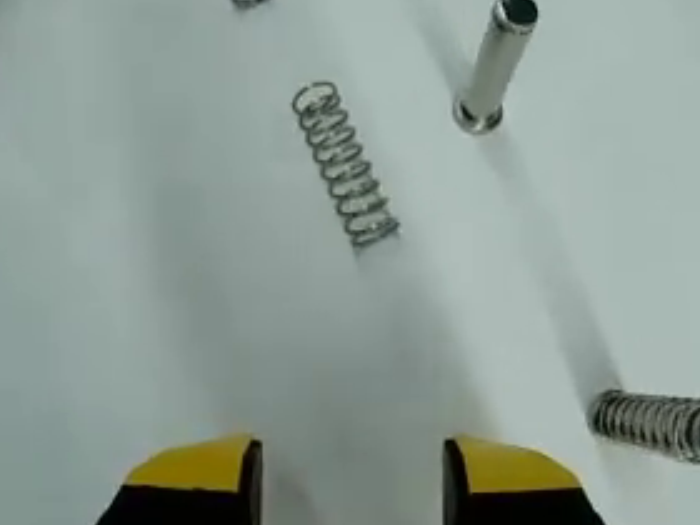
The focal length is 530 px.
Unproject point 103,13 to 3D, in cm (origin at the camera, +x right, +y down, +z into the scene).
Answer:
(-10.1, -10.0, 18.3)

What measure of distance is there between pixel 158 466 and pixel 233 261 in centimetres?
7.9

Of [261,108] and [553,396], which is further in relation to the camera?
[261,108]

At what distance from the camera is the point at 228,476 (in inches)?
3.67

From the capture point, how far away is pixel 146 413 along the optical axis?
0.501 feet

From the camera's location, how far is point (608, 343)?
0.496ft

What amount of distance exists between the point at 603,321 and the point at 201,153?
141mm

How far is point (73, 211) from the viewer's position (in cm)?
16.7

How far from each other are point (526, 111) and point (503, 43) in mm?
52

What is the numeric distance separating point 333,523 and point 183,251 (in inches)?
3.78

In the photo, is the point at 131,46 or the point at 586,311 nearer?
the point at 586,311

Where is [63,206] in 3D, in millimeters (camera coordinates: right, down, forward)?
(-101, -18, 167)

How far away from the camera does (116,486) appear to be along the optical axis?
0.487 ft

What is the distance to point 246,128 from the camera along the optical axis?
0.169 metres

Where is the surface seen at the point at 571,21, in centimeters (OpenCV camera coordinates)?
(8.5, -9.0, 17.4)

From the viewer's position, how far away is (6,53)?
182 millimetres

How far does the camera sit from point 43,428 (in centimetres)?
15.2

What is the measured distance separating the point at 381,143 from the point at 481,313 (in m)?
0.062

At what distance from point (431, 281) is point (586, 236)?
5.3 cm

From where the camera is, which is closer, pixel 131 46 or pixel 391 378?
pixel 391 378

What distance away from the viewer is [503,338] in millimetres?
153
